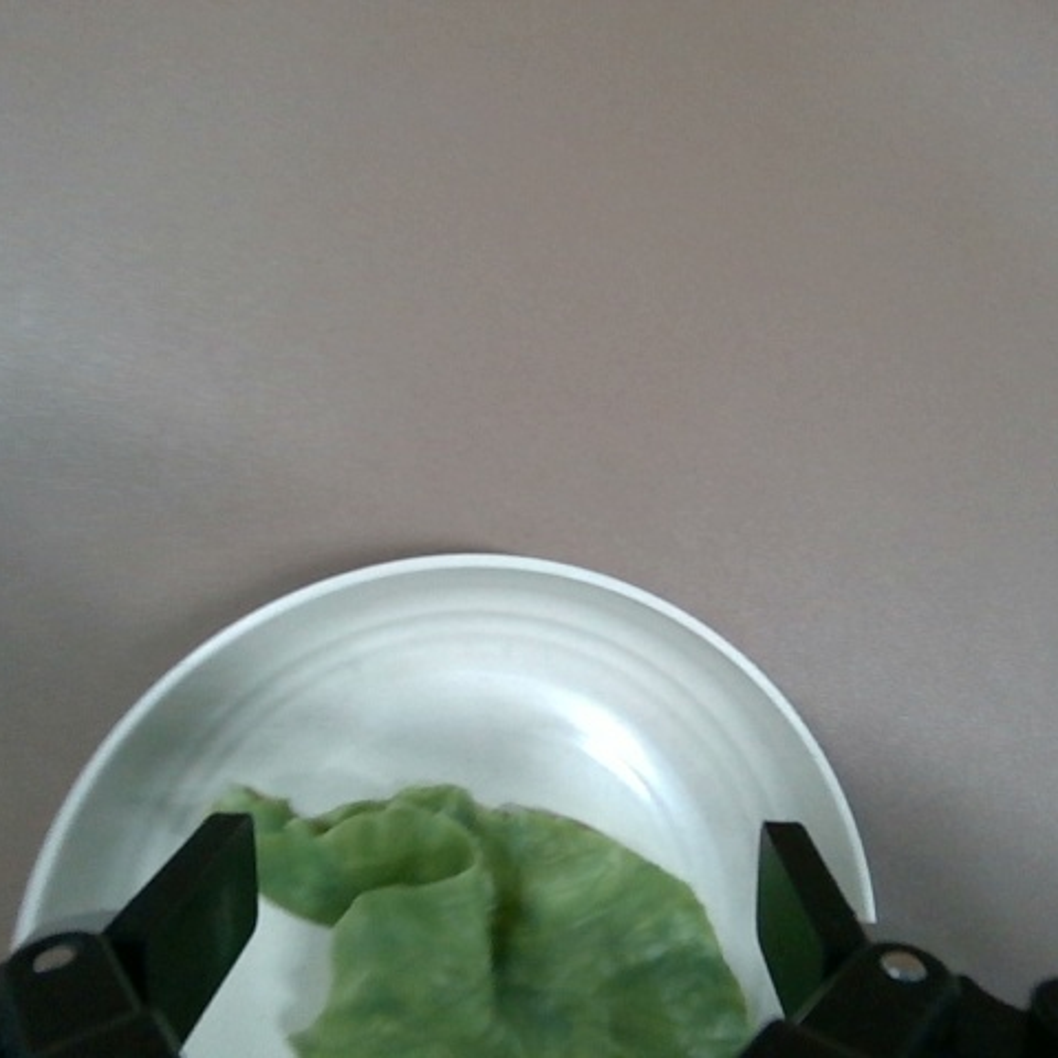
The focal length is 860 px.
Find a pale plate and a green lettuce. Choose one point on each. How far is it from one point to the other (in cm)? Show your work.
Pale plate: at (527, 682), depth ≈ 21.6 cm
Green lettuce: at (499, 931), depth ≈ 20.3 cm
Offset in the image plane ≈ 5.8 cm
Depth offset = 21.6 − 20.3 = 1.3 cm
Straight-line distance = √(offset in the image plane² + depth offset²) = √(5.8² + 1.3²) = 5.9 cm
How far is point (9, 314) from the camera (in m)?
0.21
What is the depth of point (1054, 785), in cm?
24.4
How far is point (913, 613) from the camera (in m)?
0.24
